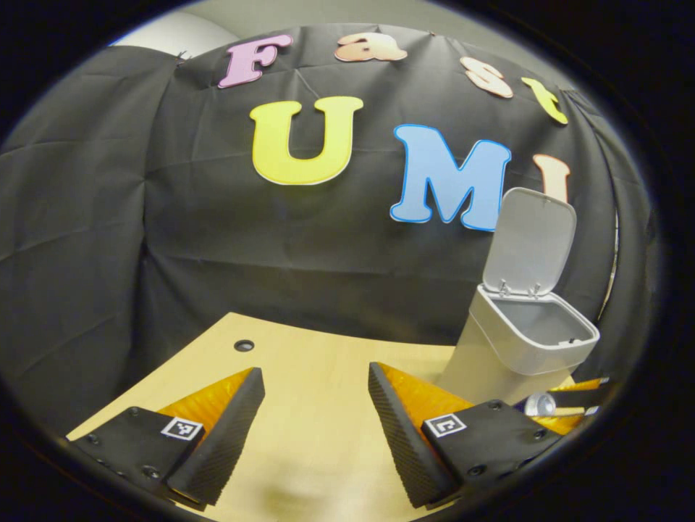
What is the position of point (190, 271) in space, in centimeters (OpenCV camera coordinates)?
(-56.6, 3.9, 70.3)

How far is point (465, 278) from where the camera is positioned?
62.9 centimetres

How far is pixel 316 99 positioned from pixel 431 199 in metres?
0.500

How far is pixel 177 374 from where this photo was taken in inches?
14.39

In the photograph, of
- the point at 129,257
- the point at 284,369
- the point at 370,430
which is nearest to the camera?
the point at 370,430

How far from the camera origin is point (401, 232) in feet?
2.066

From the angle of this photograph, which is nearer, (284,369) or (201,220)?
(284,369)

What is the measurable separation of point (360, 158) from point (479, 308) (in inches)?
20.52

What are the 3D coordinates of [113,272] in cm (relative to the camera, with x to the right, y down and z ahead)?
(-82.8, 3.7, 50.8)

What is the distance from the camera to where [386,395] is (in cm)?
10.0

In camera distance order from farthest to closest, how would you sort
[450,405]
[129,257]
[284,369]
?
1. [129,257]
2. [284,369]
3. [450,405]

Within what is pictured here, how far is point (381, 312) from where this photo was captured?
26.52 inches

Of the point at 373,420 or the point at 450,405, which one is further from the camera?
the point at 373,420

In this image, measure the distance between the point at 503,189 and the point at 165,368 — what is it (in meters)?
1.080

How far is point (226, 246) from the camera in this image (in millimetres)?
674

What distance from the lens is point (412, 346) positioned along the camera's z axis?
61.9cm

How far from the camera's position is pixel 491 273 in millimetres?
356

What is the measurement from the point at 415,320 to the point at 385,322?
0.300 ft

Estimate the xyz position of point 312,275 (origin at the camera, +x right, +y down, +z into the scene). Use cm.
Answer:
(-10.3, 4.7, 67.4)

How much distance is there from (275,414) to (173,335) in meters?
0.769

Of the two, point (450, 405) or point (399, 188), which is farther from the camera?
point (399, 188)

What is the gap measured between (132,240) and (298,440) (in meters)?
0.918

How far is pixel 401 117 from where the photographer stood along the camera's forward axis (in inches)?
21.91
